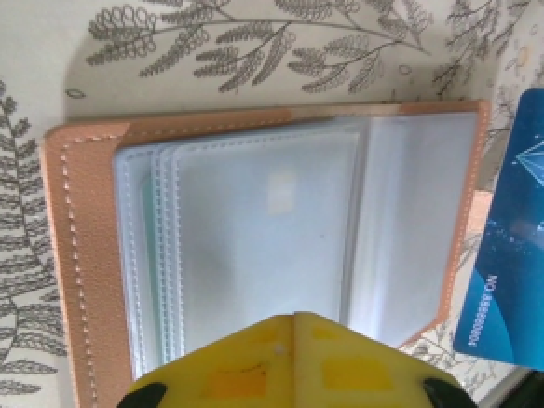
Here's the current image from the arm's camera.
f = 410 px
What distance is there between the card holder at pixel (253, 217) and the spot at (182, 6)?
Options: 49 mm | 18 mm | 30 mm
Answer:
49 mm
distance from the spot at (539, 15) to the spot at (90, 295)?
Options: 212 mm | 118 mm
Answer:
212 mm
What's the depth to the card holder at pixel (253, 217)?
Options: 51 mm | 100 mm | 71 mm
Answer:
100 mm
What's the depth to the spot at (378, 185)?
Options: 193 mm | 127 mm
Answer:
127 mm
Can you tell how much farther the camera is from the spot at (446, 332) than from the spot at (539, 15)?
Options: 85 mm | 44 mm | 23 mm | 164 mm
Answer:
44 mm
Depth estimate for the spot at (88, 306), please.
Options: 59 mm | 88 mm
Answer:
88 mm
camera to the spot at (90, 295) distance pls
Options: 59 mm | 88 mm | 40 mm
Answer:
88 mm
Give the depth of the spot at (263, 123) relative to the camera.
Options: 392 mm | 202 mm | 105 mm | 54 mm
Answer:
105 mm
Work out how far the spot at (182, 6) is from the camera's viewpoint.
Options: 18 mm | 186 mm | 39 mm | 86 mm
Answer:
86 mm
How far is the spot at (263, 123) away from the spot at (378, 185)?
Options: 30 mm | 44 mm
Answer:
44 mm
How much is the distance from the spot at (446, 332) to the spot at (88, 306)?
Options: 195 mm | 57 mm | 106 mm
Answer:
195 mm
